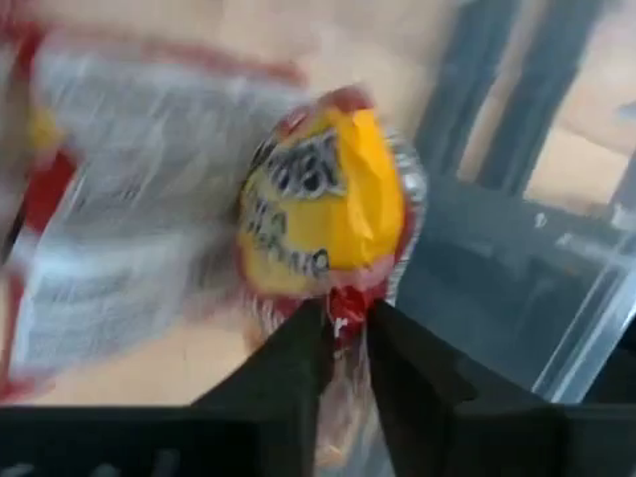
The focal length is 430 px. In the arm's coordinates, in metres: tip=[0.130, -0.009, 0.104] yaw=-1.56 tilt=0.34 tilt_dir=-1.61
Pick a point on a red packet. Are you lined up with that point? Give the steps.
Red packet: pixel (323, 211)
Spot straight below the gripper: (249, 194)
Gap right in the image ≈ -0.006 m (as if seen from straight overhead; perspective puts the point's pixel right of the landing spot)
Gap up in the image ≈ 0.027 m (as if seen from straight overhead; perspective puts the point's pixel below the landing spot)
Image right, in the arm's axes = (cos(yaw), sin(yaw)) = (cos(-1.56), sin(-1.56)) = (0.011, -1.000)
Image up, in the arm's axes = (-sin(yaw), cos(yaw)) = (1.000, 0.011)
Move = gap right × image right + gap up × image up = -0.006 × (0.011, -1.000) + 0.027 × (1.000, 0.011) = (0.027, 0.006) m
New position = tip + move = (0.130, -0.009) + (0.027, 0.006) = (0.157, -0.003) m
Length of the move = √(0.027² + 0.006²) = 0.028 m
Lined up (within 0.02 m)? 0.028 ≥ 0.02, so no
